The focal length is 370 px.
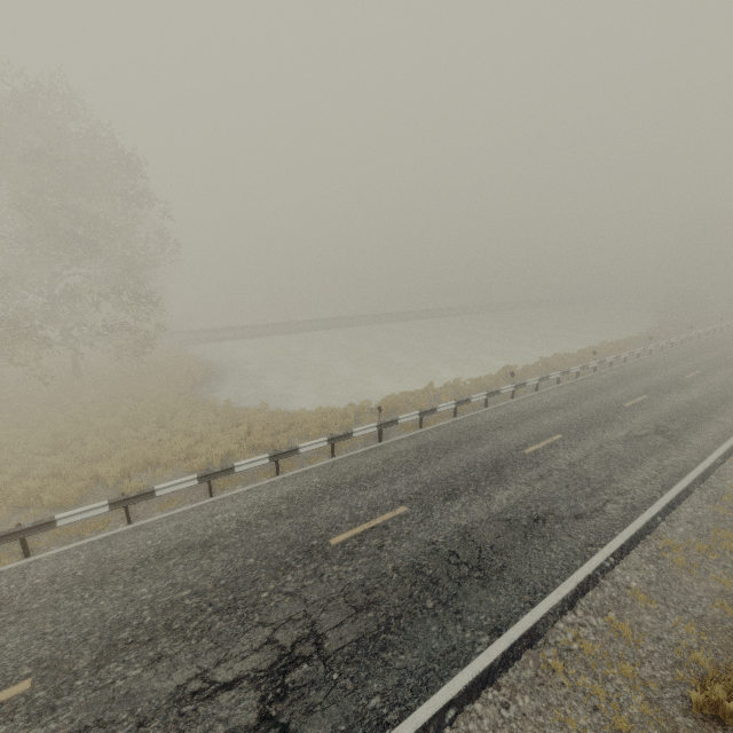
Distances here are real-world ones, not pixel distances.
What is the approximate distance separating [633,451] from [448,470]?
6.49m

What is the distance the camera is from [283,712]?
17.0 feet

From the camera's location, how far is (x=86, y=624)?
6.51 meters

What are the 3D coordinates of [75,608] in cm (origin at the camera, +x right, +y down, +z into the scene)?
(-544, 452, 684)

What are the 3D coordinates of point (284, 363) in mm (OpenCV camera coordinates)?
(-6424, -225, 28750)

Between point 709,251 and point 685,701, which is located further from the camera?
point 709,251

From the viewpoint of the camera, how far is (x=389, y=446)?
13.2 m

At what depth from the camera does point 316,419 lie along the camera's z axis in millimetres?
15359

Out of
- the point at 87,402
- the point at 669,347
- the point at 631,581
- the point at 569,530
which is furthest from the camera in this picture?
the point at 669,347

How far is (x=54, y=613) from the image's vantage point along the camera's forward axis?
22.2ft

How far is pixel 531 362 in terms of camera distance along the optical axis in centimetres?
2794

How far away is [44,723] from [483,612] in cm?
680

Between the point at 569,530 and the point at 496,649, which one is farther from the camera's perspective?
the point at 569,530

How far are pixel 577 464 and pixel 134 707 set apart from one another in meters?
11.9

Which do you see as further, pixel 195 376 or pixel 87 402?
pixel 195 376

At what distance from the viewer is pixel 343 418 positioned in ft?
53.4

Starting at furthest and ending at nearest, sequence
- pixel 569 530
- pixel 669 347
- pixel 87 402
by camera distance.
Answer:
pixel 669 347 > pixel 87 402 > pixel 569 530

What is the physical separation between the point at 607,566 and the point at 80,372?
29340 millimetres

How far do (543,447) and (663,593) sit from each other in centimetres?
571

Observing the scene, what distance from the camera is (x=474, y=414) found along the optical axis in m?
16.1

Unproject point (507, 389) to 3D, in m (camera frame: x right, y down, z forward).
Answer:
(6.68, 1.11, 17.30)
